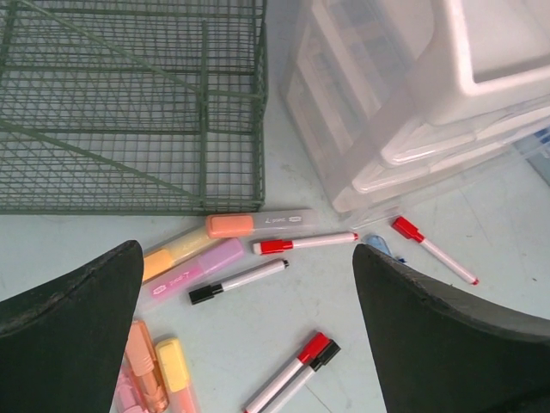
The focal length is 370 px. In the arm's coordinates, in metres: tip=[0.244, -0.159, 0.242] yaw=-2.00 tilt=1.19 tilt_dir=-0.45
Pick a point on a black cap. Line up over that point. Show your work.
Black cap: pixel (208, 292)
Spot straight below the gripper: (233, 295)
Error right in the image ≈ -0.025 m
Error up in the image ≈ 0.003 m
Image right, in the arm's axes = (cos(yaw), sin(yaw)) = (cos(-2.00), sin(-2.00)) = (-0.416, -0.909)
Image up, in the arm's axes = (-sin(yaw), cos(yaw)) = (0.909, -0.416)
Move = error right × image right + error up × image up = -0.025 × (-0.416, -0.909) + 0.003 × (0.909, -0.416) = (0.013, 0.021) m
New position = tip + move = (0.244, -0.159) + (0.013, 0.021) = (0.257, -0.138) m
Distance to move = √(0.013² + 0.021²) = 0.025 m
Lined up before the move (within 0.02 m)? 0.025 ≥ 0.02, so no
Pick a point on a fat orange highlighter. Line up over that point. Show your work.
Fat orange highlighter: pixel (230, 225)
Spot straight below the gripper: (233, 295)
Error right in the image ≈ -0.004 m
Error up in the image ≈ 0.064 m
Image right, in the arm's axes = (cos(yaw), sin(yaw)) = (cos(-2.00), sin(-2.00)) = (-0.416, -0.909)
Image up, in the arm's axes = (-sin(yaw), cos(yaw)) = (0.909, -0.416)
Move = error right × image right + error up × image up = -0.004 × (-0.416, -0.909) + 0.064 × (0.909, -0.416) = (0.060, -0.023) m
New position = tip + move = (0.244, -0.159) + (0.060, -0.023) = (0.304, -0.182) m
Distance to move = √(0.060² + (-0.023)²) = 0.064 m
Lined up before the move (within 0.02 m)? 0.064 ≥ 0.02, so no
